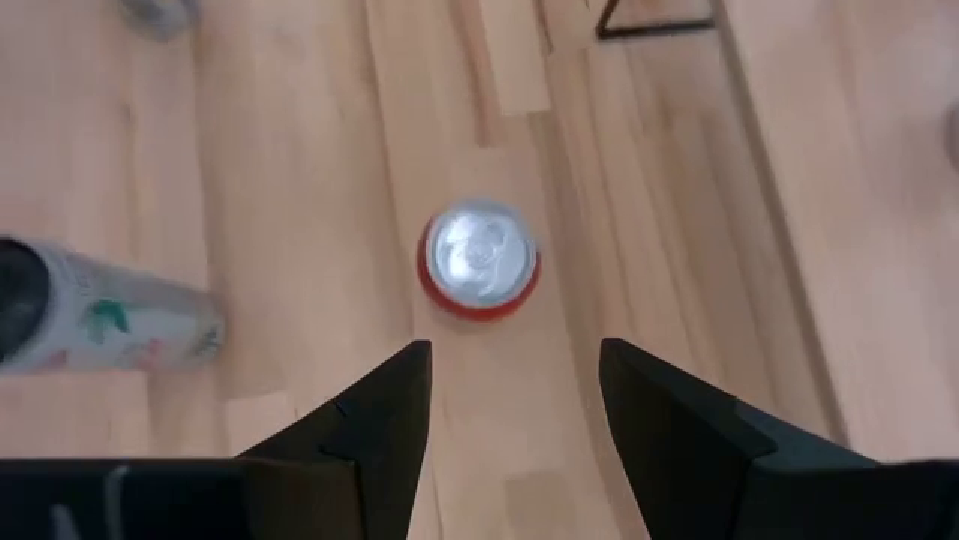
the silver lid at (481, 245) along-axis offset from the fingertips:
0.13 metres.
